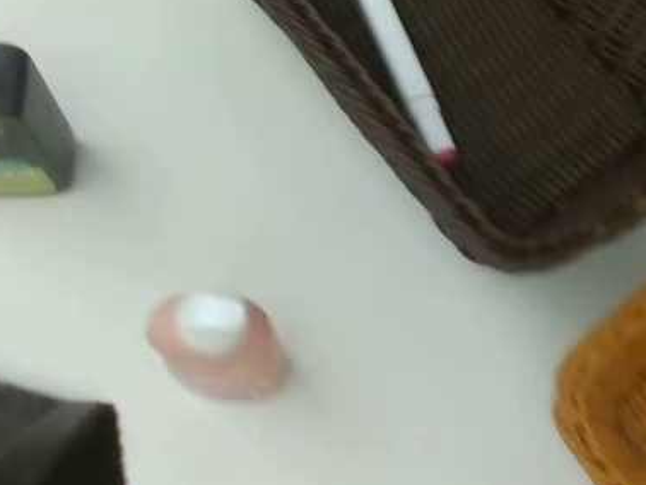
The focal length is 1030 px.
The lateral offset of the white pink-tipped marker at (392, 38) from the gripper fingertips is 2.8 cm to the left.
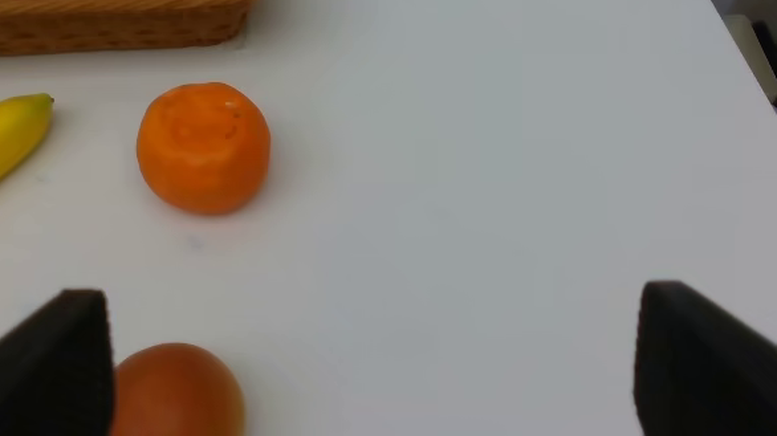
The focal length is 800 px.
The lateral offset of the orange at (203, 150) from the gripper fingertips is 8.1 cm to the left.
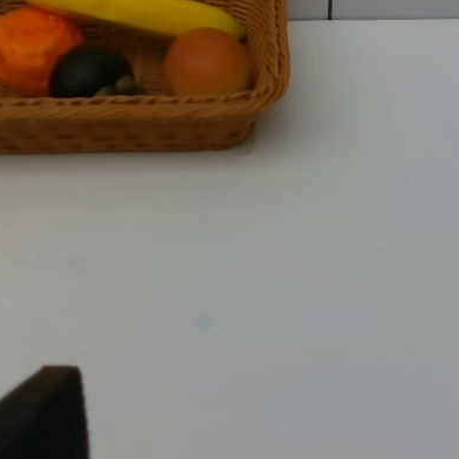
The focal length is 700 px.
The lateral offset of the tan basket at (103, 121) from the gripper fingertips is 14.0 cm to the left.
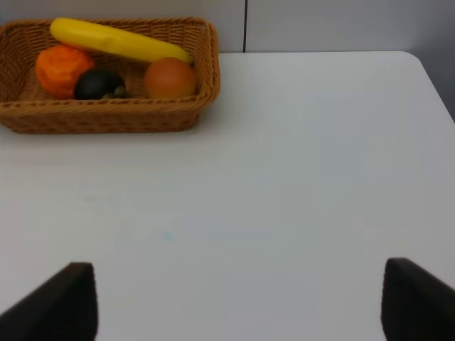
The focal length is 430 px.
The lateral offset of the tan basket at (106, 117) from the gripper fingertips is 14.2 cm to the left.
